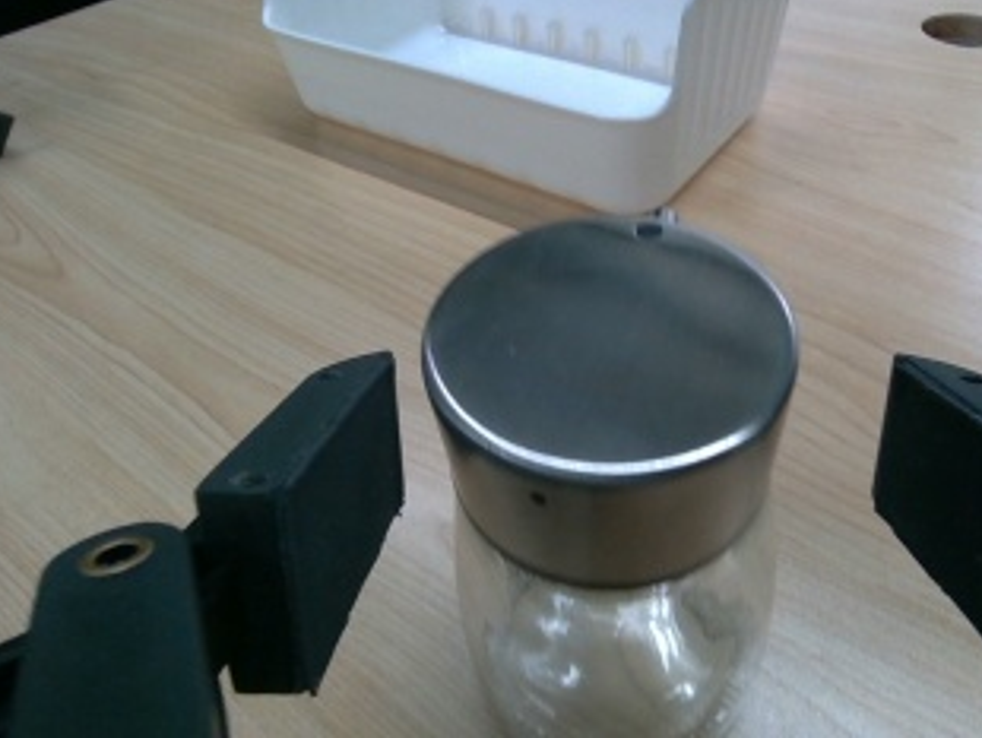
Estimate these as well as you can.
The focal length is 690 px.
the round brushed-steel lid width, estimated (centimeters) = 4.4
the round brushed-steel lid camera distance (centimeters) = 9.2
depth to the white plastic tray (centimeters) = 36.9
